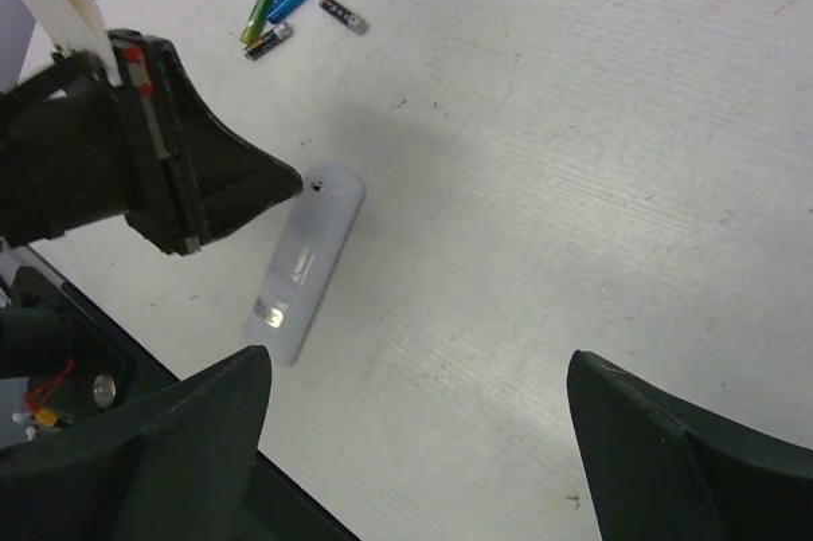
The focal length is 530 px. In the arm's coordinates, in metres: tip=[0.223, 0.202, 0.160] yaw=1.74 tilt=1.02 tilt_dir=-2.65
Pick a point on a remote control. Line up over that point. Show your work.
Remote control: pixel (307, 262)
Where the gripper would land: (552, 346)
Offset right in the image ≈ -0.156 m
Offset up in the image ≈ 0.052 m
Image right, in the arm's axes = (cos(yaw), sin(yaw)) = (cos(1.74), sin(1.74)) = (-0.168, 0.986)
Image up, in the arm's axes = (-sin(yaw), cos(yaw)) = (-0.986, -0.168)
Move = offset right · image right + offset up · image up = -0.156 · (-0.168, 0.986) + 0.052 · (-0.986, -0.168) = (-0.025, -0.163) m
Target = tip + move = (0.223, 0.202) + (-0.025, -0.163) = (0.198, 0.039) m
Distance to move = √((-0.025)² + (-0.163)²) = 0.165 m
Already lined up (within 0.02 m)? 0.165 ≥ 0.02, so no
